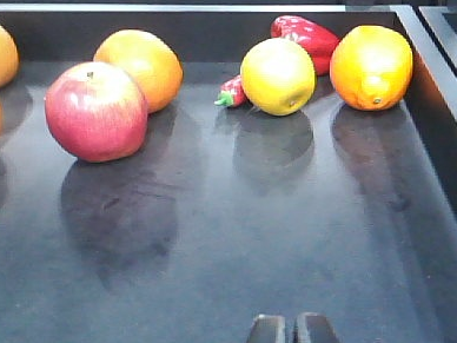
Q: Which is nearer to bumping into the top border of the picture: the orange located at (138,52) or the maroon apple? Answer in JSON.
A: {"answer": "the orange"}
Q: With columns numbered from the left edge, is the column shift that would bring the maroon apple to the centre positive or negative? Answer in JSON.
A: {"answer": "positive"}
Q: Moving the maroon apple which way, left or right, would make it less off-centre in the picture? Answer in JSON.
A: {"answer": "right"}
